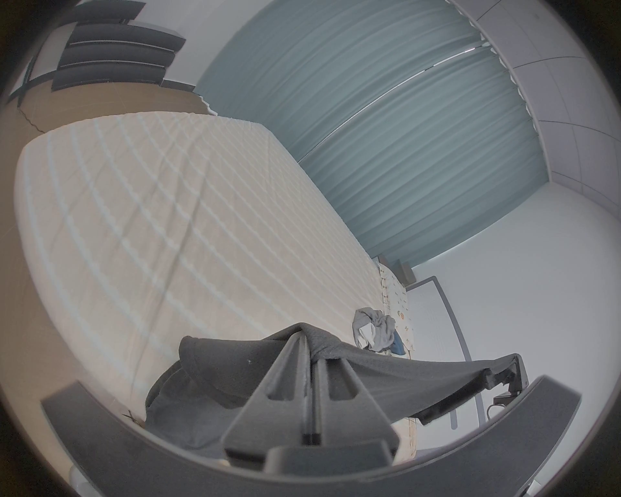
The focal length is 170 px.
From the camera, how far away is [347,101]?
1.15 m

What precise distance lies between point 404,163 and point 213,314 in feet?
5.63

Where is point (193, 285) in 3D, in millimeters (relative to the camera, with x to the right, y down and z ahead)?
(-239, 77, 296)

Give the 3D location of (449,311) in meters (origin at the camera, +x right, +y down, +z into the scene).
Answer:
(1.140, 0.513, 1.071)

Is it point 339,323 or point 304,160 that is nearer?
point 339,323

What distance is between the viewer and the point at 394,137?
47.75 inches

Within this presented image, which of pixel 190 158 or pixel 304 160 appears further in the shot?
pixel 304 160

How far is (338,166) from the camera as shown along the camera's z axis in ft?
4.82

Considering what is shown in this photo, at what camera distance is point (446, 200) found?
1347 millimetres

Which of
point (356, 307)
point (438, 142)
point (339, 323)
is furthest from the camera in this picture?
point (438, 142)

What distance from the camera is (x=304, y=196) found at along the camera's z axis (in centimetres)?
99.3

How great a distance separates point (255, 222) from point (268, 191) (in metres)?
0.23

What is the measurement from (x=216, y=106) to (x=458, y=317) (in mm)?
3106

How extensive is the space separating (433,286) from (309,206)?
55.02 inches

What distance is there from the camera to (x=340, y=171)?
4.894 feet

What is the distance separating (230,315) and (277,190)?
0.61 metres

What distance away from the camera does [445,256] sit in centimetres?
154.3

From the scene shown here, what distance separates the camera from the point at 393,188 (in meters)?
1.44

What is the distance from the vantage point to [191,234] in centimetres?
34.0

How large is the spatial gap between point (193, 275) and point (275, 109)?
5.644 ft

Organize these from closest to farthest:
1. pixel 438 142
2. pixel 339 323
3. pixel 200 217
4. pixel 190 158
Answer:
pixel 200 217
pixel 190 158
pixel 339 323
pixel 438 142

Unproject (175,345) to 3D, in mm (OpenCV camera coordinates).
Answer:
(-233, 169, 216)

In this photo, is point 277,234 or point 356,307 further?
point 356,307
